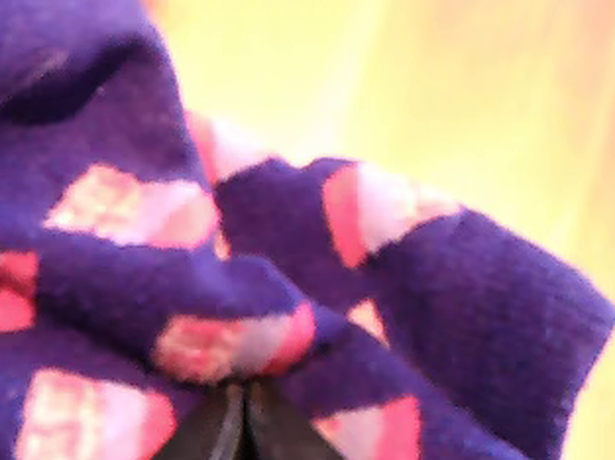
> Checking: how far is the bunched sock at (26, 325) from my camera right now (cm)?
Roughly 11.6 cm.
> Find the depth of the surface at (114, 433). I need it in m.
Roughly 0.110 m.
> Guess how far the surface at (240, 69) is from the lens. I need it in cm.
Roughly 15.1 cm.
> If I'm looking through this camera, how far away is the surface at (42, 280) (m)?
Roughly 0.114 m.
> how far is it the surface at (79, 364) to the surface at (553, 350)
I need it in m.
Roughly 0.061 m.
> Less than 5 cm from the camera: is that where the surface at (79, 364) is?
No.
